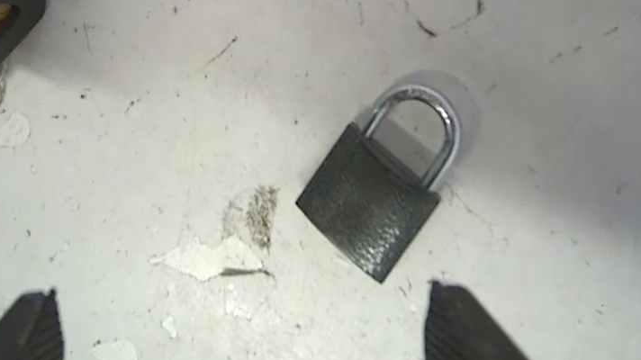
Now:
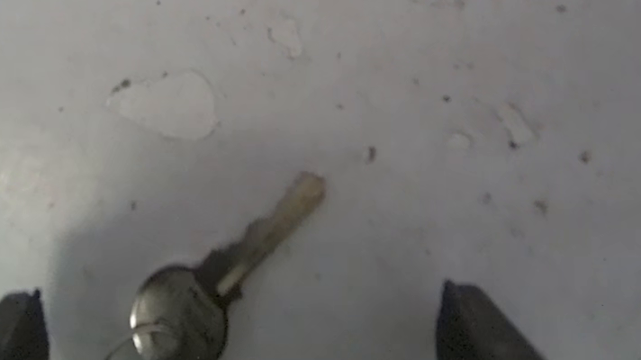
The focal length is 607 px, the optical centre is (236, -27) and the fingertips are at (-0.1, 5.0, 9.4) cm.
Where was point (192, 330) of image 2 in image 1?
out of view
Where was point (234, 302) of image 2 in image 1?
out of view
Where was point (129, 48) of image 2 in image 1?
[100, 324]
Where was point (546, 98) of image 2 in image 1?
out of view
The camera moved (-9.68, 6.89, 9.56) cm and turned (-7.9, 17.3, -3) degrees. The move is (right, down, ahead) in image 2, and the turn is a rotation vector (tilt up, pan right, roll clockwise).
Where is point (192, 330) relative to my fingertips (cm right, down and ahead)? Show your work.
Same point in image 1: out of view, so can't triangulate
Depth ≈ 10.1 cm
Right of the camera ≈ -0.7 cm
Down from the camera ≈ 5.6 cm
Offset = (right, down, depth) - fingertips = (-0.7, 5.6, 10.1) - (-0.1, 5.0, 9.4) = (-0.6, 0.6, 0.7) cm
Between the fingers? yes
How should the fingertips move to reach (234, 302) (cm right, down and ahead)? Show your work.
Same point in image 1: out of view, so can't triangulate
Depth ≈ 10.2 cm
Right of the camera ≈ 0.0 cm
Down from the camera ≈ 5.2 cm
Offset = (right, down, depth) - fingertips = (0.0, 5.2, 10.2) - (-0.1, 5.0, 9.4) = (0.1, 0.2, 0.8) cm
Between the fingers? maybe
